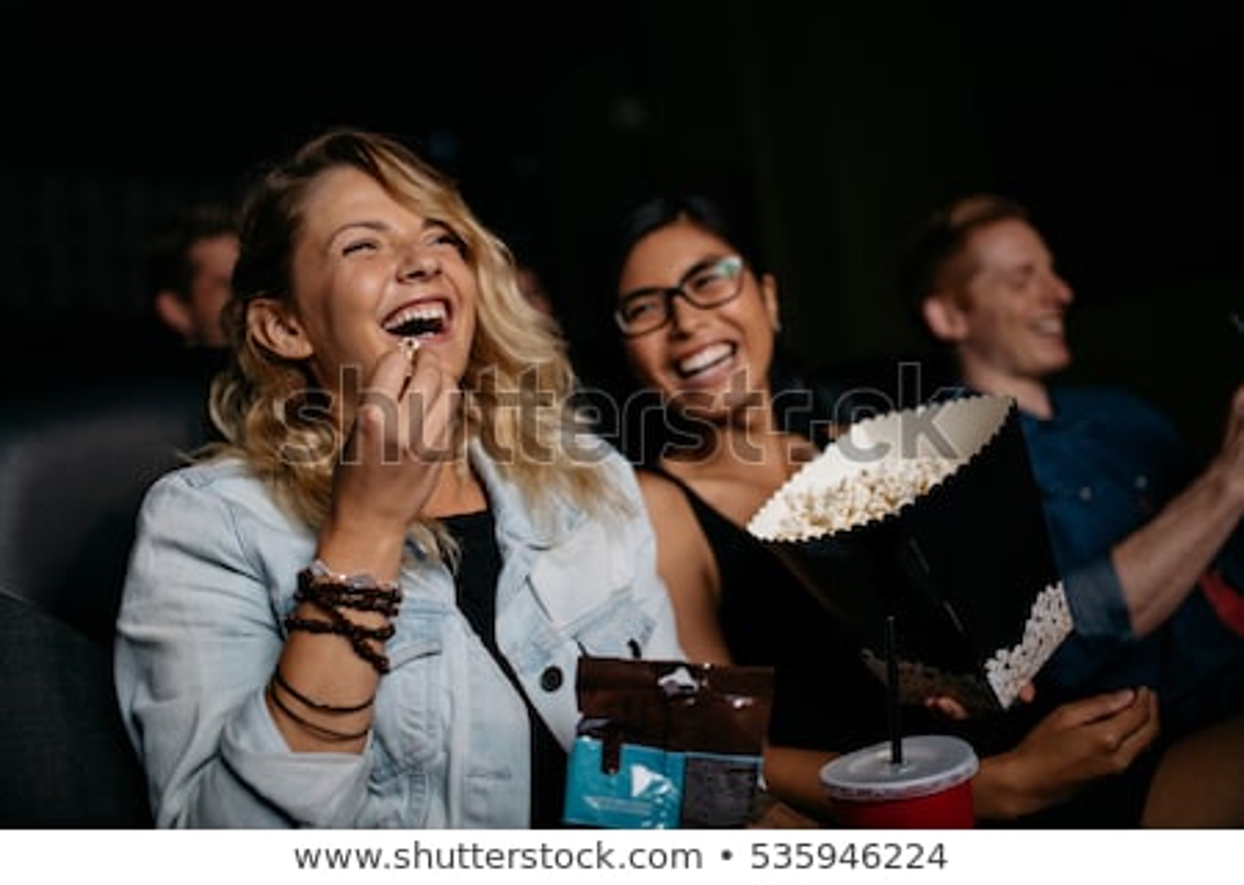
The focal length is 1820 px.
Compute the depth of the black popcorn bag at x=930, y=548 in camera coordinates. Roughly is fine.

Depth: 128 cm.

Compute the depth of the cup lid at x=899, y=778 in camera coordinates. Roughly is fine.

Depth: 121 cm.

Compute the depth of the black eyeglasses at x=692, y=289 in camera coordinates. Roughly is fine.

Depth: 172 cm.

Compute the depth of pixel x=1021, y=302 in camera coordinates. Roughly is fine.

Depth: 199 cm.

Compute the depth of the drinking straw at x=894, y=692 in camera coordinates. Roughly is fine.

Depth: 121 cm.

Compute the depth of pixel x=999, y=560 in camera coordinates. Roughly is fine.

Depth: 134 cm.

